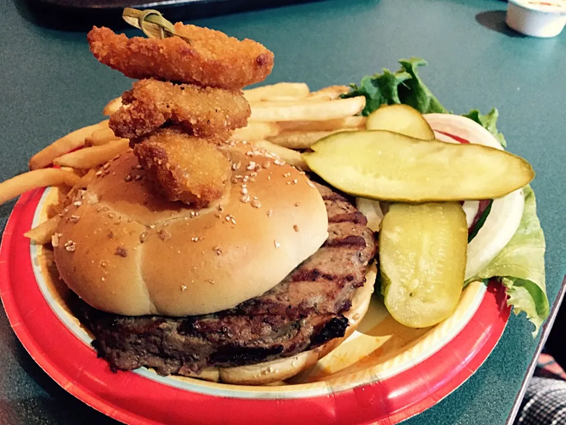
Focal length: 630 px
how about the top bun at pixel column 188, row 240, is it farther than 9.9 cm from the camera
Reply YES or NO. YES.
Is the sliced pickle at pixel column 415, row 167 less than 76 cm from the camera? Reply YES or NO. YES.
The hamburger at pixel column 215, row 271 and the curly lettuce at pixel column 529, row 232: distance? 16.1 cm.
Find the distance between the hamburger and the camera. 23.9 cm.
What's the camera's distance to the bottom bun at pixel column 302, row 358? 25.4 cm.
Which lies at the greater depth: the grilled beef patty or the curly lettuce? The curly lettuce.
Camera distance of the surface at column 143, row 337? 23.9 cm.
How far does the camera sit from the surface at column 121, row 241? 24.7 cm.
